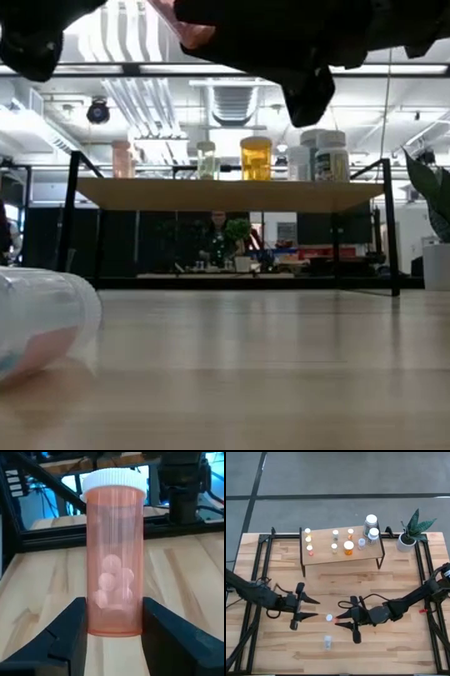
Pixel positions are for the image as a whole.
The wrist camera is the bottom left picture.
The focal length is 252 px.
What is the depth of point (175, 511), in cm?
50.0
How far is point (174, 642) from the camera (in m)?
0.073
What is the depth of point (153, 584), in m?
0.384
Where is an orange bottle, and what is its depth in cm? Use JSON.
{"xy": [112, 574], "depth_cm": 9.2}
